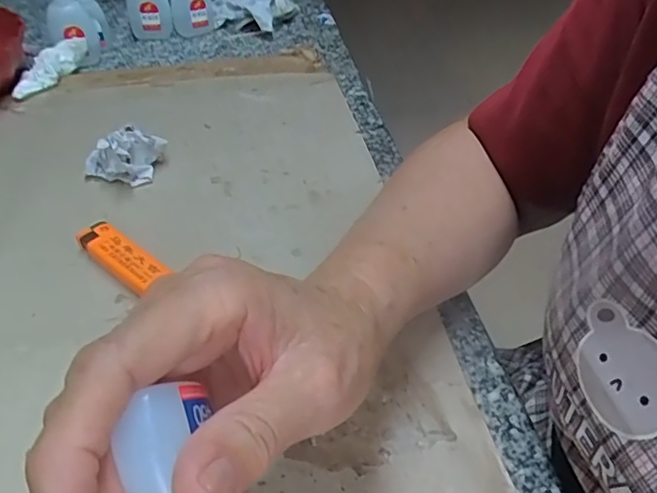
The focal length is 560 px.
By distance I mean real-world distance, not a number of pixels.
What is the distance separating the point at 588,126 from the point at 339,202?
0.177 m

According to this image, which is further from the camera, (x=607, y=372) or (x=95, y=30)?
(x=95, y=30)

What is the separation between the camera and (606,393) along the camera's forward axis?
211 millimetres

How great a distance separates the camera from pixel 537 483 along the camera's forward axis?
26.1cm

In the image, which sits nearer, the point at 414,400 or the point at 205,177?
the point at 414,400

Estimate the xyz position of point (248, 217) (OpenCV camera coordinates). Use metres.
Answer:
(-0.055, -0.020, 0.388)

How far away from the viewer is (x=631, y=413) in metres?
0.201

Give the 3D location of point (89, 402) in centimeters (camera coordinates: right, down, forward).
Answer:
(-5.6, 3.6, 13.2)

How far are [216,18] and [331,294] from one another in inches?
22.14

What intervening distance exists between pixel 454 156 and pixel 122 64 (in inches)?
16.33

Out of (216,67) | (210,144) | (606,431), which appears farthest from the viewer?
(216,67)

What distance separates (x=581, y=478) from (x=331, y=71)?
17.54 inches

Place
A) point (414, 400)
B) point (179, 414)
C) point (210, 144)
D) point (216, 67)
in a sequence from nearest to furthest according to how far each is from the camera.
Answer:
1. point (179, 414)
2. point (414, 400)
3. point (210, 144)
4. point (216, 67)

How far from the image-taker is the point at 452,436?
0.886ft

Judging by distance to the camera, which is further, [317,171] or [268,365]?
[317,171]

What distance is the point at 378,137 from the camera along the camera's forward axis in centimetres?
48.3

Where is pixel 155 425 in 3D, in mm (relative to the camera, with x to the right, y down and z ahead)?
(-45, 46, 146)

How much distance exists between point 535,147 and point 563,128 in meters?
0.020

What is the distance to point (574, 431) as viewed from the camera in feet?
0.749

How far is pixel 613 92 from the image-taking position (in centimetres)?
25.3

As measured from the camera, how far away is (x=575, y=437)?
0.745 ft

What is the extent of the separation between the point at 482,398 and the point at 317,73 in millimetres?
387

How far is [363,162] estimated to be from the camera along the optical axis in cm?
45.2
